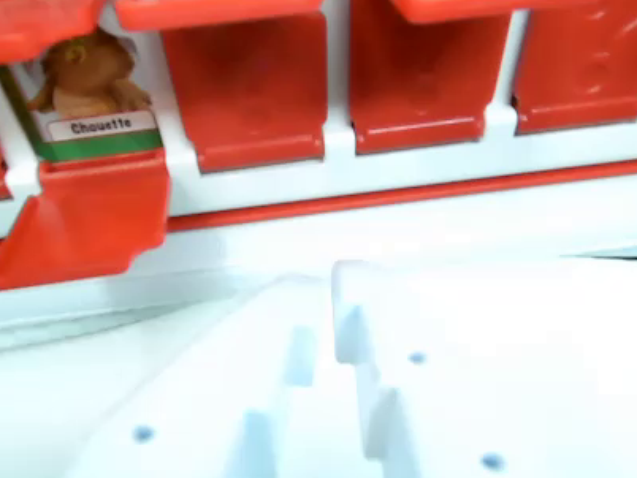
The red plastic flap board @ (427, 171) lies at roughly five inches from the camera.
Between pixel (420, 168) and pixel (48, 16), the lens is nearest to pixel (48, 16).
The distance from the camera to pixel (633, 477) is six inches.
Along the viewing axis, pixel (262, 155) lies beyond pixel (436, 398) by two inches.
The estimated depth of pixel (279, 208) from the camera is five inches.
